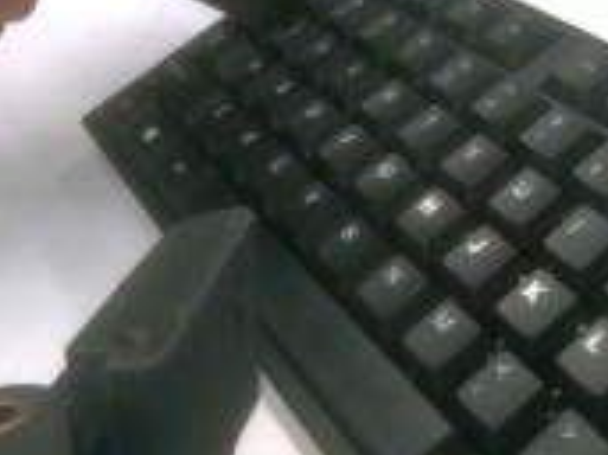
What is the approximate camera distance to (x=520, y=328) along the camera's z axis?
15.9cm

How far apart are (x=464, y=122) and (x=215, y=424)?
143 millimetres

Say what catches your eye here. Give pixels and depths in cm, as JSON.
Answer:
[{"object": "keyboard", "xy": [488, 211], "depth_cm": 18.4}]

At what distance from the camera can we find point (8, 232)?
282 mm

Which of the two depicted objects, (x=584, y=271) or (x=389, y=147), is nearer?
(x=584, y=271)

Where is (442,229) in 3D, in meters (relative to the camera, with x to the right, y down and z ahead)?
(0.034, 0.000, 0.184)

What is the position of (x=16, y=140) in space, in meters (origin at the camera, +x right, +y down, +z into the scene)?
(-0.110, -0.034, 0.317)

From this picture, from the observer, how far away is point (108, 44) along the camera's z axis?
1.118 feet

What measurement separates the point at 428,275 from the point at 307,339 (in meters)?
0.033

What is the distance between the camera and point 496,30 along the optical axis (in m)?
0.221

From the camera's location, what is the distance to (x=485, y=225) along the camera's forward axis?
0.180 metres

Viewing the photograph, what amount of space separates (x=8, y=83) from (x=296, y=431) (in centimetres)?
22.9

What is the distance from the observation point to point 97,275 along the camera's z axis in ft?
0.825

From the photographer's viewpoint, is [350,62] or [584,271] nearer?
[584,271]

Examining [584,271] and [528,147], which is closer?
[584,271]

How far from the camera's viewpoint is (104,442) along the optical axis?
7.2 cm

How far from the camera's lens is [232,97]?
0.840ft
